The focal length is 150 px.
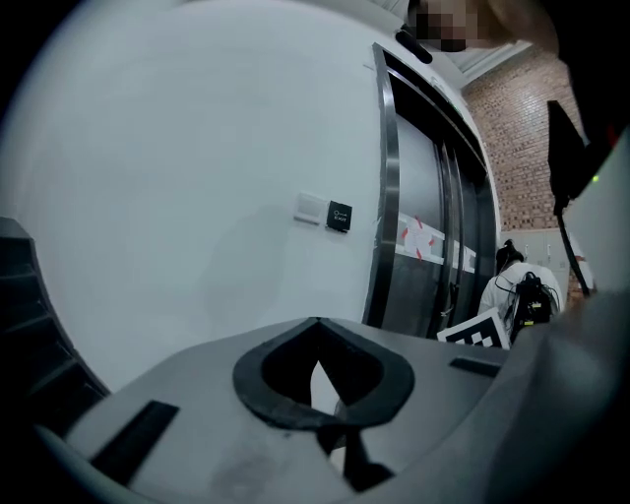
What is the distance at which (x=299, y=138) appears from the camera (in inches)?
18.11

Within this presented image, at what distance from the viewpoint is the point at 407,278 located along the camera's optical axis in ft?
2.744

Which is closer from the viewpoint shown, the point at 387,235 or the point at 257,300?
the point at 257,300

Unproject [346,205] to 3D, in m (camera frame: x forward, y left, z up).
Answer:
(0.505, -0.104, 0.159)

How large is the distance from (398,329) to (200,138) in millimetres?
1355

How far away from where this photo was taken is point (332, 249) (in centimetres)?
49.7

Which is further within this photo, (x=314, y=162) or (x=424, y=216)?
(x=424, y=216)

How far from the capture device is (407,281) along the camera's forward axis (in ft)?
2.743

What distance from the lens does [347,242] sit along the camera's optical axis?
51.5 centimetres

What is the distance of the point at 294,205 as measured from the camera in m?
0.457

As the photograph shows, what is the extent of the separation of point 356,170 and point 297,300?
526 mm

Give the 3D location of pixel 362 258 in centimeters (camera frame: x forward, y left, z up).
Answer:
(53.3, -17.1, -3.0)

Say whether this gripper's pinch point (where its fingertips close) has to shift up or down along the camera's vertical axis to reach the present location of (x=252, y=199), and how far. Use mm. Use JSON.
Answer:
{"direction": "up", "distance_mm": 208}

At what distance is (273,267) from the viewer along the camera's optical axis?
1.427ft

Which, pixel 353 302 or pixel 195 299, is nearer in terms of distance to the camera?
pixel 195 299

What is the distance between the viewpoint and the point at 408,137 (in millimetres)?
896

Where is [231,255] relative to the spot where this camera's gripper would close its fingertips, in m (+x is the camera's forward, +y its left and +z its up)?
(0.287, 0.254, 0.038)

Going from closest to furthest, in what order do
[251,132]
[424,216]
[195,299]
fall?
1. [195,299]
2. [251,132]
3. [424,216]

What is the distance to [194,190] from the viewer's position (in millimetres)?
358

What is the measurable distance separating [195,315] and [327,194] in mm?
577

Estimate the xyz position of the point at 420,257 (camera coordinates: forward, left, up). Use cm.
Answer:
(88.4, -70.7, -4.9)

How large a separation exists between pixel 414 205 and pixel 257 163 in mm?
971

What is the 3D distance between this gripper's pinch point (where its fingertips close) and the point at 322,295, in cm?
38.6

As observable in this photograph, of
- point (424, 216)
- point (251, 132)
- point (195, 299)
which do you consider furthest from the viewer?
point (424, 216)

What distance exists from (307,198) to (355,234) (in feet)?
0.700

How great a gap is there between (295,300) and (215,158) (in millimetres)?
527

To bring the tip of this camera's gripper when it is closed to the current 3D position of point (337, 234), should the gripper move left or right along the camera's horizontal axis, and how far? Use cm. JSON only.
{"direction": "right", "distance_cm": 6.3}
